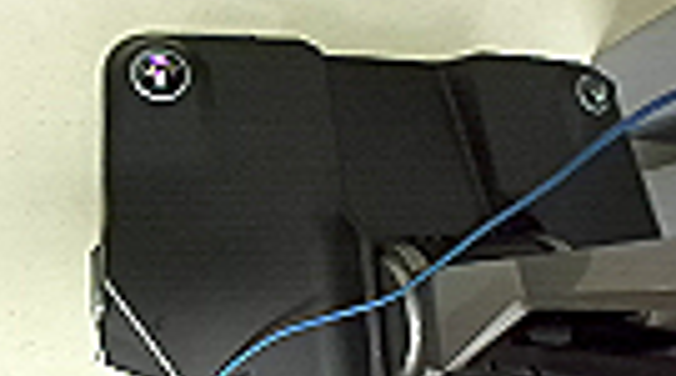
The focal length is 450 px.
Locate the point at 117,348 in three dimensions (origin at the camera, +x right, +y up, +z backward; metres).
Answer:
(-0.214, -0.156, -0.428)

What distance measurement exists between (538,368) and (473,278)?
0.224ft

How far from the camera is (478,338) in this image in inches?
12.33

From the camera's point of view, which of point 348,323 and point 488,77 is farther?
point 488,77

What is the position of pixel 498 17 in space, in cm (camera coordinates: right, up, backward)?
(33.4, 35.7, -97.7)

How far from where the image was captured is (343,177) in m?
0.499

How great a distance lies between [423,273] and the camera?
35.0 centimetres

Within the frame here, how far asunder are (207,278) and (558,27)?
3.155 ft

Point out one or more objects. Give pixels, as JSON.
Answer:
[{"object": "thin blue cable", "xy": [503, 218]}]

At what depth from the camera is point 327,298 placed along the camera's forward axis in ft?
1.365

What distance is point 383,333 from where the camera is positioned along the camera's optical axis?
380 mm

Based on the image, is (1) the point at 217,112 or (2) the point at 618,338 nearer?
(2) the point at 618,338

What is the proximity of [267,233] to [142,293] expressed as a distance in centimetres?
12.1

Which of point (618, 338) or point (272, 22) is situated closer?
point (618, 338)

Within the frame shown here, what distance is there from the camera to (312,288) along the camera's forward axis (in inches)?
16.41

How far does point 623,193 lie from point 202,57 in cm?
54.0

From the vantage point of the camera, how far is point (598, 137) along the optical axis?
60.6 cm

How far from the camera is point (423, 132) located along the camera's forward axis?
561 mm
